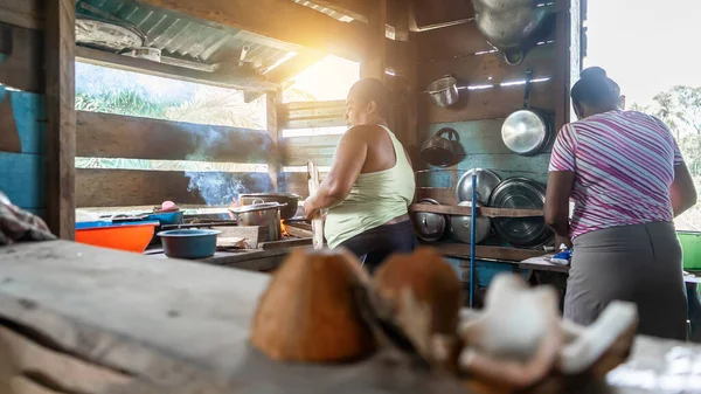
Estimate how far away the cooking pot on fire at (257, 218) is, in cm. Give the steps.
Endpoints: (229, 209), (281, 209)
Actual span: about 35.6 cm
Apparent span = 281 - 229 = 52 px
Focal length: about 490 px
Distance from the camera = focal length * actual span / apparent span = 490 * 35.6 / 52 = 335.5 cm
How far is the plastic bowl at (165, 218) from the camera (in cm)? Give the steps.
Endpoints: (147, 217), (183, 215)
Actual span: about 25.4 cm
Apparent span = sqrt((183 - 147)^2 + (217 - 215)^2) = 36 px
Distance from the camera = focal length * actual span / apparent span = 490 * 25.4 / 36 = 345.7 cm
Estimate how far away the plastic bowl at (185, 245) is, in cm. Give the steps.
Endpoints: (157, 234), (219, 234)
Actual span: about 34.7 cm
Apparent span = 219 - 157 = 62 px
Distance from the camera = focal length * actual span / apparent span = 490 * 34.7 / 62 = 274.2 cm
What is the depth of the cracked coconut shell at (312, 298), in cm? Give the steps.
Endpoints: (250, 339), (374, 339)
Actual span: about 15.5 cm
Apparent span = 374 - 250 = 124 px
Distance from the camera = focal length * actual span / apparent span = 490 * 15.5 / 124 = 61.2 cm
